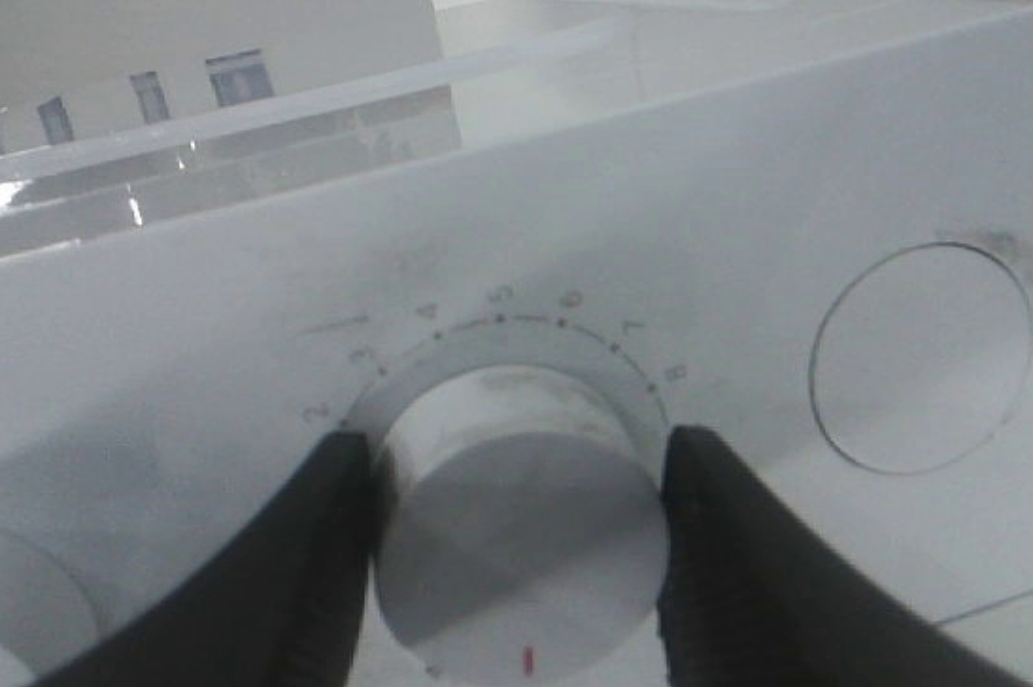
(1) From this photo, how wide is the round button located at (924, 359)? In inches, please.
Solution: 1.4 inches
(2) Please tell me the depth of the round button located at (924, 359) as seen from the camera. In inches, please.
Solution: 5.4 inches
